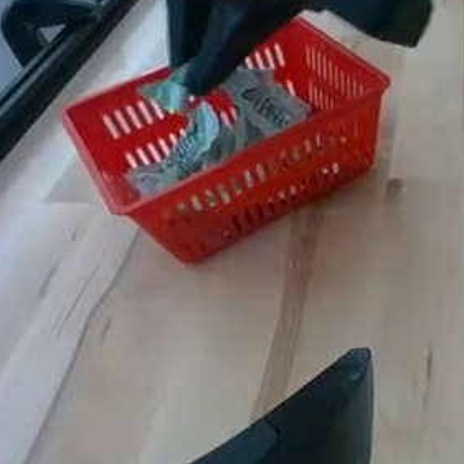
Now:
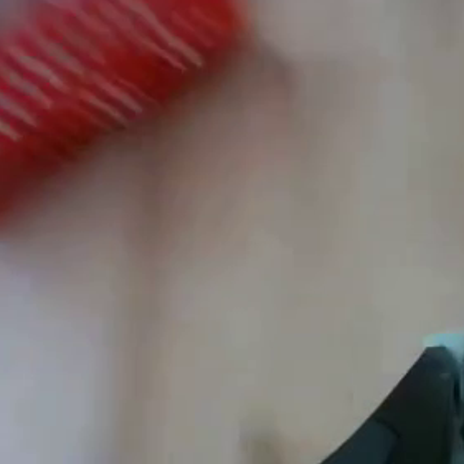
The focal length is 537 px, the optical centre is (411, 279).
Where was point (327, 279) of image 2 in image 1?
[412, 321]
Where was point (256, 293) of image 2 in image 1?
[366, 323]
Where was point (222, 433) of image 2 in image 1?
hidden
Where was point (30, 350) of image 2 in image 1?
[218, 338]
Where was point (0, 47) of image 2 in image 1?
[249, 158]
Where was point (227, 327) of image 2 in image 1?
[345, 341]
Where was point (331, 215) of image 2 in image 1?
[418, 282]
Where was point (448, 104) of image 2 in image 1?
out of view
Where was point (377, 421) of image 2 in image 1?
on the gripper
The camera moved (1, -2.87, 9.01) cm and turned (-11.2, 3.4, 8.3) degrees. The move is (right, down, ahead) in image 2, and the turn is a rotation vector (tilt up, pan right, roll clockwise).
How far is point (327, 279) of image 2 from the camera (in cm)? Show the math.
Match in image 1: (412, 321)
Lens distortion: small
Corrected for the turn = (412, 321) rotated by (11.2, -3.4, -8.3) degrees = (378, 218)
Parallax in y = 218 − 279 = -61 px
Pixels from centre = 218 − 279 = -61 px
Depth = (focal length × move down − pixels from centre × move ahead) / parallax = (537 × (-2.87) − (-61) × 9.01) / (-61) = (-1541.19 − (-549.61)) / (-61) = -991.58 / (-61) = 16.3 cm
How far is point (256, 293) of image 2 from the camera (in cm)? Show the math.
Match in image 1: (366, 323)
Lens distortion: small
Corrected for the turn = (366, 323) rotated by (11.2, -3.4, -8.3) degrees = (333, 226)
Parallax in x = 333 − 256 = 77 px
Pixels from centre = 333 − 411 = -78 px
Depth = (focal length × move right − pixels from centre × move ahead) / parallax = (537 × 1 − (-78) × 9.01) / 77 = (537 − (-702.78)) / 77 = 1239.78 / 77 = 16.1 cm
